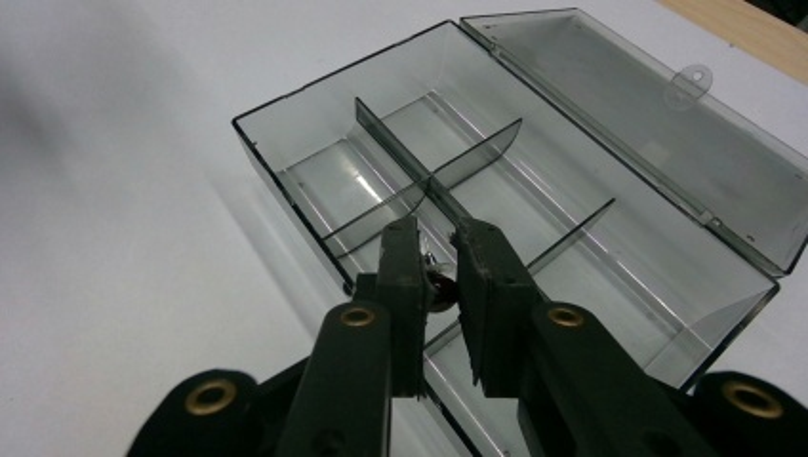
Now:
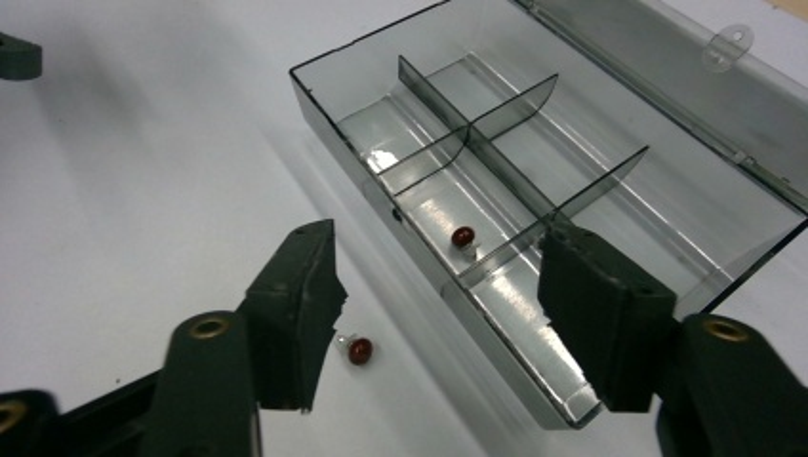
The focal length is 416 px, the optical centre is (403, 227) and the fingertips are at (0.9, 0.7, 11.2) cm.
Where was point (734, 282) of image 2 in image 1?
[714, 350]
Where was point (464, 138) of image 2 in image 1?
[424, 187]
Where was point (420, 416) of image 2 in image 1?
out of view
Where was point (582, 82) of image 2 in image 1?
[547, 124]
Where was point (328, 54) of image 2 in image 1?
[275, 101]
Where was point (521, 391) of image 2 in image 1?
out of view
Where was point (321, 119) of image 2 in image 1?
[266, 175]
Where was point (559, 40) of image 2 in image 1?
[522, 85]
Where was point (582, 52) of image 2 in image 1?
[546, 99]
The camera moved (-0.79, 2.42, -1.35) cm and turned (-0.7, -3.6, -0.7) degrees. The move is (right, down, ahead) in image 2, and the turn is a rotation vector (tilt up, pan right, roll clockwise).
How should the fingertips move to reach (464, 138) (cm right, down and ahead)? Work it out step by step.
In image 1: (424, 187)
Lens distortion: small
Corrected for the turn = (424, 187) rotated by (0.7, 3.6, 0.7) degrees = (451, 182)
Parallax in y = 182 − 138 = 44 px
Pixels from centre = 182 − 227 = -45 px
Depth = (focal length × move down − pixels from centre × move ahead) / parallax = (416 × 2.42 − (-45) × (-1.35)) / 44 = (1006.72 − 60.75) / 44 = 945.97 / 44 = 21.5 cm
Right of the camera = (x − centre x) × depth / focal length = (464 − 403) × 21.5 / 416 = 3.2 cm
Down from the camera = (y − centre y) × depth / focal length = (138 − 227) × 21.5 / 416 = -4.6 cm
Offset = (right, down, depth) − fingertips = (3.2, -4.6, 21.5) − (0.9, 0.7, 11.2) = (2.3, -5.3, 10.3) cm
Between the fingers? no
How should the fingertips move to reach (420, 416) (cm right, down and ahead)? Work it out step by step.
In image 1: out of view, so can't triangulate
Estimated depth ≈ 16.2 cm
Right of the camera = (x − centre x) × depth / focal length = (420 − 403) × 16.2 / 416 = 0.7 cm
Down from the camera = (y − centre y) × depth / focal length = (416 − 227) × 16.2 / 416 = 7.4 cm
Offset = (right, down, depth) − fingertips = (0.7, 7.4, 16.2) − (0.9, 0.7, 11.2) = (-0.2, 6.7, 5.0) cm
Between the fingers? no
